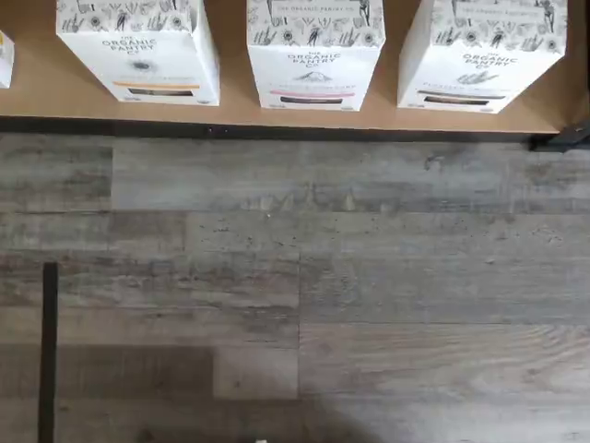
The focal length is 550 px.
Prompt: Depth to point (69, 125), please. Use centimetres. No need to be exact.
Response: I'd estimate 70 cm.

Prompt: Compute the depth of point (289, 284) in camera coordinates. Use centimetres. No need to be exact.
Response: Somewhere near 71 cm.

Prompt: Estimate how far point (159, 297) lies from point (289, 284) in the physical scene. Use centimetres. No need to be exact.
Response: Roughly 17 cm in a straight line.

